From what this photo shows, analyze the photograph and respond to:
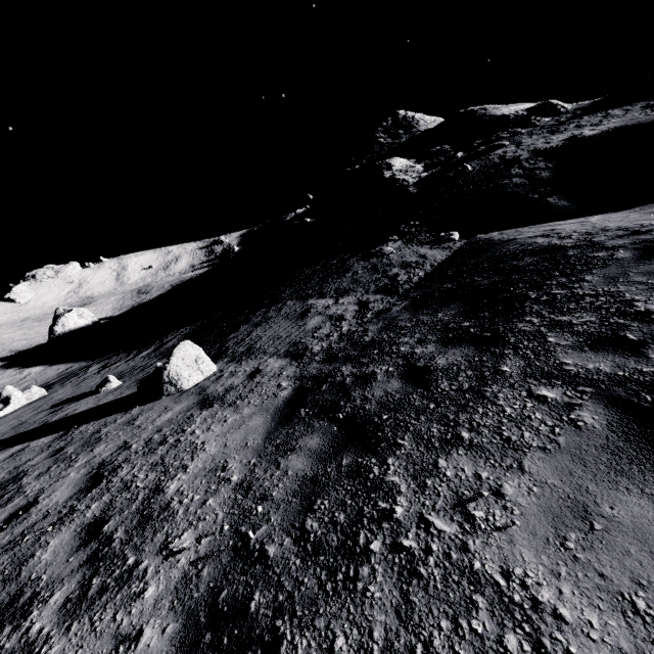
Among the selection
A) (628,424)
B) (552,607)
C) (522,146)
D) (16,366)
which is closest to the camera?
(552,607)

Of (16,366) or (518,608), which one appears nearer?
(518,608)

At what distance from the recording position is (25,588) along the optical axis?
3100mm

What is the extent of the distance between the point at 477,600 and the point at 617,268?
5.19 m

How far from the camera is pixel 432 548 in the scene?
2.05 meters

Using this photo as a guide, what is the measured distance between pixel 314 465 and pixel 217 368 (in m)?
6.33

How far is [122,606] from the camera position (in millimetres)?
2578

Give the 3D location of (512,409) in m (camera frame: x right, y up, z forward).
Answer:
(1.66, -0.74, 2.93)

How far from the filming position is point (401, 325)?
21.5 feet

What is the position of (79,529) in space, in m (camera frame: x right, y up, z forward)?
(-2.81, -2.30, 3.71)

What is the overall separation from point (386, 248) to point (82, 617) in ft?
46.0

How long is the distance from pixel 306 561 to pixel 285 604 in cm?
28

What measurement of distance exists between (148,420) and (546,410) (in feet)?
22.3

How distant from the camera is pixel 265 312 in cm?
1351

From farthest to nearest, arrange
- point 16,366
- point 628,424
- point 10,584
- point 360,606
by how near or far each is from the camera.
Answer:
1. point 16,366
2. point 10,584
3. point 628,424
4. point 360,606

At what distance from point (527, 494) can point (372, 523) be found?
108 centimetres

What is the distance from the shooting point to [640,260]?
479cm

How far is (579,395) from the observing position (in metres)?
2.80

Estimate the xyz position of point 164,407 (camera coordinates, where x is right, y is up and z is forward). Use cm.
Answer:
(-356, -175, 715)

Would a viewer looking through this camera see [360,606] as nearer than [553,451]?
Yes

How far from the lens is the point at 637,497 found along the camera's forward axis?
1.92 m

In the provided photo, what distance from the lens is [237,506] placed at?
326 cm

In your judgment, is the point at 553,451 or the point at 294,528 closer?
the point at 553,451
